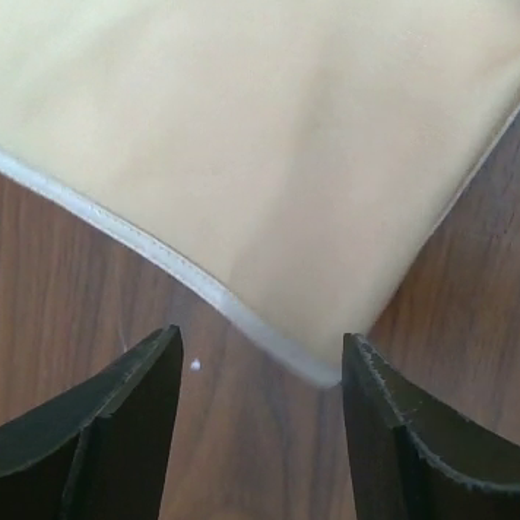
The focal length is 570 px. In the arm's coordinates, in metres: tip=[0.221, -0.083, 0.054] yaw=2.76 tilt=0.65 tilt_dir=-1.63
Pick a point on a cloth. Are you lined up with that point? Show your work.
Cloth: at (260, 85)
Spot straight below the gripper: (294, 296)
Error right in the image ≈ -0.011 m
Error up in the image ≈ 0.067 m
Image right, in the arm's axes = (cos(yaw), sin(yaw)) = (cos(2.76), sin(2.76)) = (-0.928, 0.372)
Image up, in the arm's axes = (-sin(yaw), cos(yaw)) = (-0.372, -0.928)
Move = error right × image right + error up × image up = -0.011 × (-0.928, 0.372) + 0.067 × (-0.372, -0.928) = (-0.015, -0.066) m
Target = tip + move = (0.221, -0.083) + (-0.015, -0.066) = (0.206, -0.149) m
Distance to move = √((-0.015)² + (-0.066)²) = 0.068 m
Lined up (within 0.02 m)? 0.068 ≥ 0.02, so no
